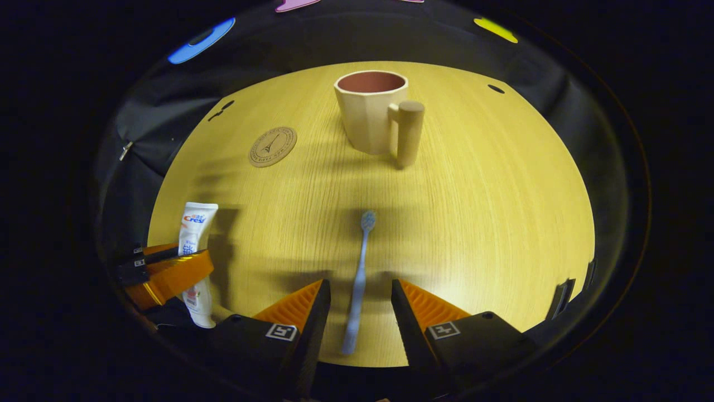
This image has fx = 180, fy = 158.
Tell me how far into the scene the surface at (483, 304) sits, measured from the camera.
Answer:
about 12.9 centimeters
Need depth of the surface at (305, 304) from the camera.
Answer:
about 10.1 centimeters
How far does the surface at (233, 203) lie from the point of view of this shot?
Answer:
about 22.1 centimeters
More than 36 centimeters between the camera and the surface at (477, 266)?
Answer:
no
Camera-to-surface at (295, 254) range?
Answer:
about 18.1 centimeters
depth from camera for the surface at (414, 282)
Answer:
about 15.4 centimeters
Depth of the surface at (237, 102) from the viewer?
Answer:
about 36.8 centimeters
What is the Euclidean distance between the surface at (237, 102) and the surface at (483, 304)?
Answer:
about 74.2 centimeters
